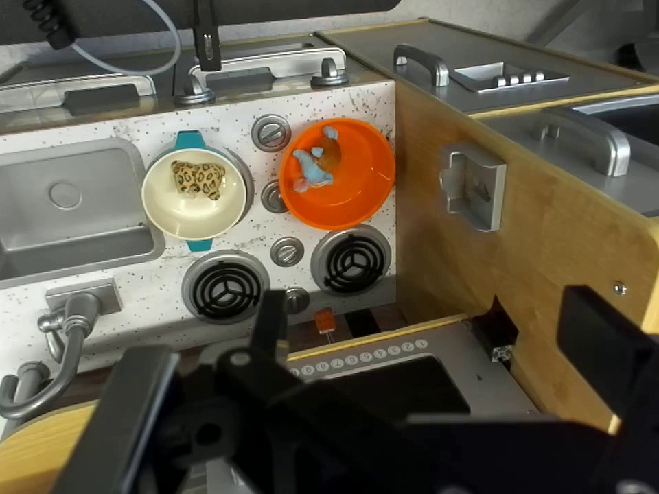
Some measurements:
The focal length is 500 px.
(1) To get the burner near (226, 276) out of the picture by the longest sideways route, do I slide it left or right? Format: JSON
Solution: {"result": "right"}
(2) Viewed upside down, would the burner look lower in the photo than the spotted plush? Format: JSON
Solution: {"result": "no"}
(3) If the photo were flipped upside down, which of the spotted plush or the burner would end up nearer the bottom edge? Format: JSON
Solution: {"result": "the spotted plush"}
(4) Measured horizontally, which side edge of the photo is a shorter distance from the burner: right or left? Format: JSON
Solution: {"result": "left"}
